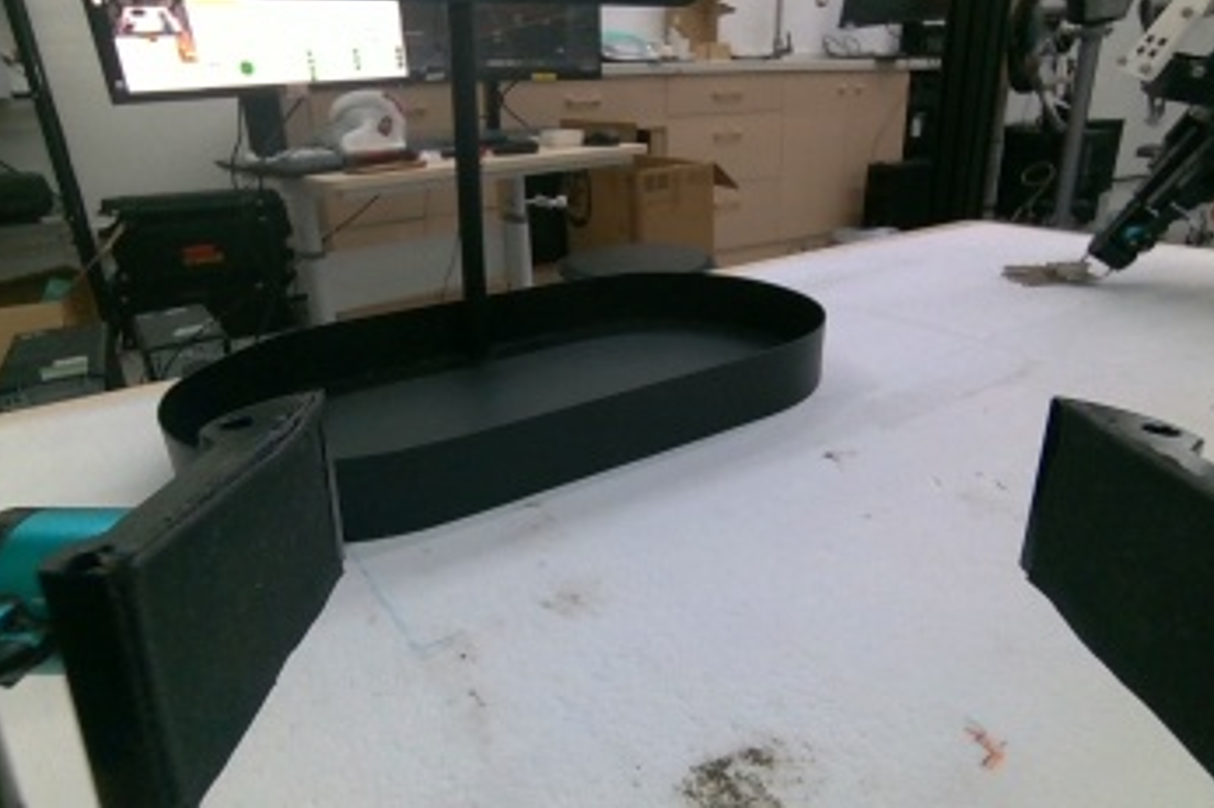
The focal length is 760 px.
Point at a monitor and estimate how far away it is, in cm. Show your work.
Location: (187, 47)
Edge pixels: (92, 34), (400, 34)
Apparent span = 400 - 92 = 308 px
Real span ≈ 58.2 cm
Depth = focal length * real span / apparent span = 760 * 58.2 / 308 = 143.6 cm
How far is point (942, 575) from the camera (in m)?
0.219
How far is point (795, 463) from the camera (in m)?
0.285
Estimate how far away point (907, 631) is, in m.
0.198
